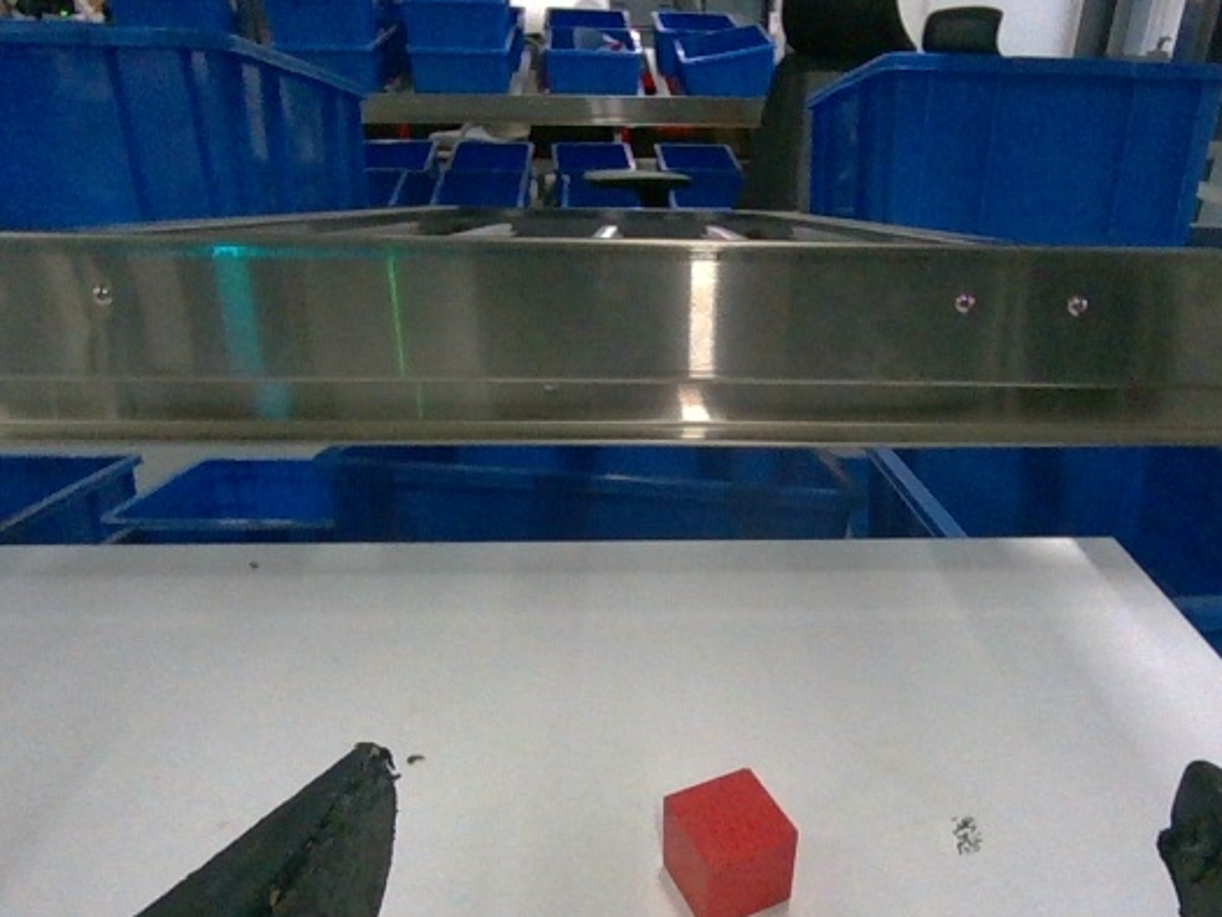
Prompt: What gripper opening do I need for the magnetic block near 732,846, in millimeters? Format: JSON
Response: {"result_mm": 50}

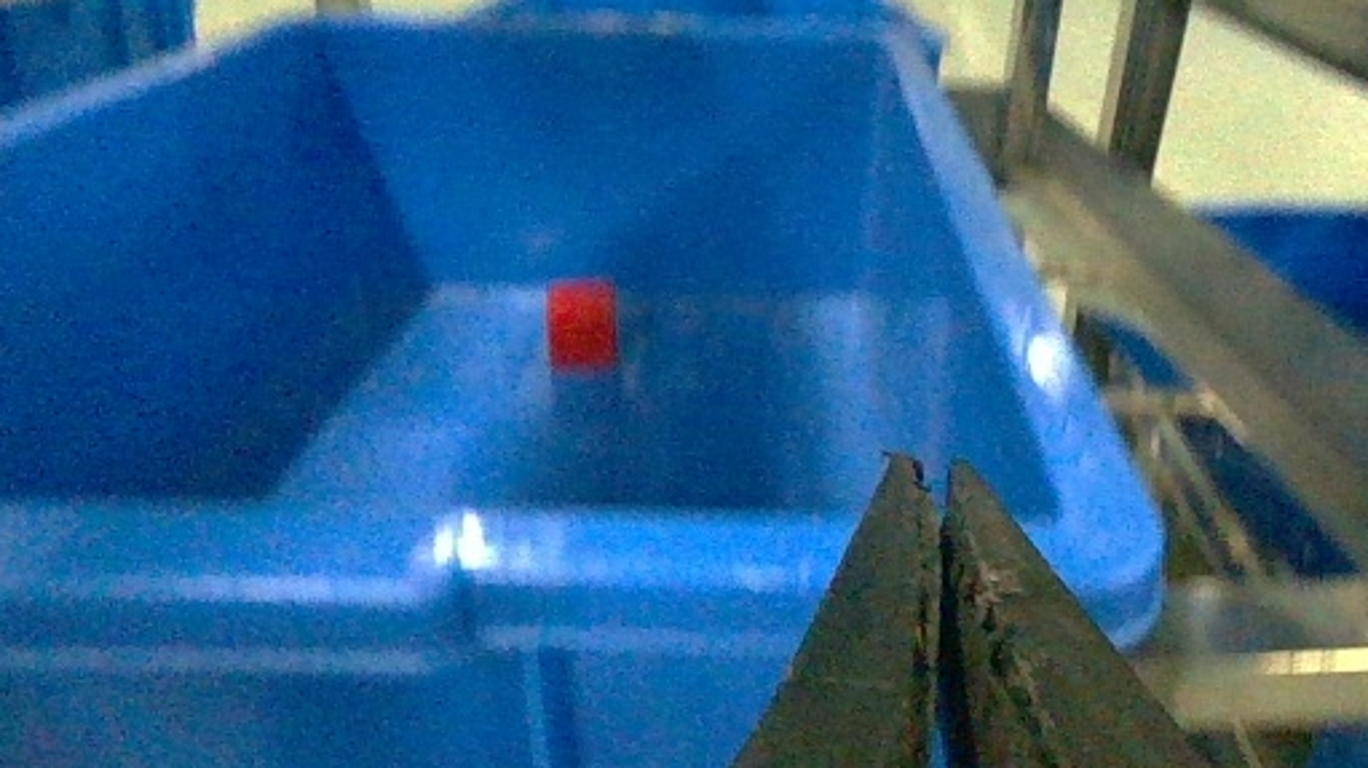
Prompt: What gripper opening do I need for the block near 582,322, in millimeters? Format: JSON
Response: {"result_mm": 36}

